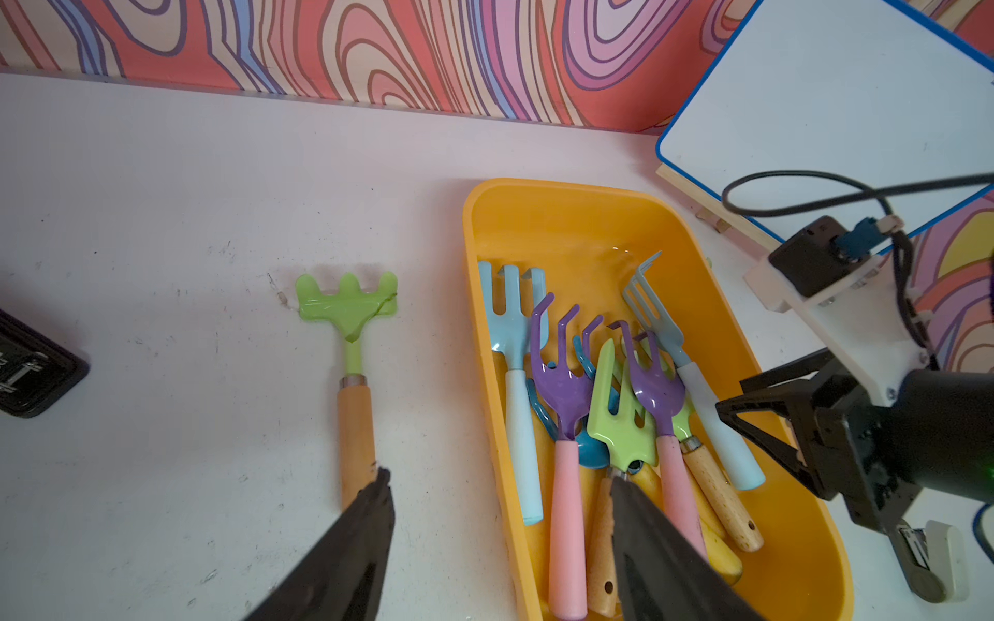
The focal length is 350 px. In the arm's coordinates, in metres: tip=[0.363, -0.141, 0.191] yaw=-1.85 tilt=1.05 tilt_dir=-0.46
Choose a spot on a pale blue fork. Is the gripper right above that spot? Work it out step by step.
Pale blue fork: at (513, 345)
Where the gripper would land: (421, 520)
Offset right in the picture: about 0.060 m
Offset up in the picture: about 0.119 m
Picture right, in the arm's axes = (cos(yaw), sin(yaw)) = (cos(-1.85), sin(-1.85)) = (-0.276, -0.961)
Picture up, in the arm's axes = (-sin(yaw), cos(yaw)) = (0.961, -0.276)
Move = offset right * picture right + offset up * picture up = 0.060 * (-0.276, -0.961) + 0.119 * (0.961, -0.276) = (0.098, -0.091) m
Goal = tip + move = (0.363, -0.141) + (0.098, -0.091) = (0.461, -0.232) m
Length of the move = sqrt(0.098^2 + (-0.091)^2) = 0.134 m
Lined up (within 0.02 m)? 0.134 >= 0.02, so no
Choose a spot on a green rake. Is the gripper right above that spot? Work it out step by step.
Green rake: at (353, 371)
Where the gripper would land: (421, 520)
Offset right in the picture: about -0.062 m
Offset up in the picture: about 0.089 m
Picture right, in the arm's axes = (cos(yaw), sin(yaw)) = (cos(-1.85), sin(-1.85)) = (-0.276, -0.961)
Picture up, in the arm's axes = (-sin(yaw), cos(yaw)) = (0.961, -0.276)
Move = offset right * picture right + offset up * picture up = -0.062 * (-0.276, -0.961) + 0.089 * (0.961, -0.276) = (0.103, 0.035) m
Goal = tip + move = (0.363, -0.141) + (0.103, 0.035) = (0.466, -0.106) m
Length of the move = sqrt(0.103^2 + 0.035^2) = 0.109 m
Lined up (within 0.02 m)? 0.109 >= 0.02, so no
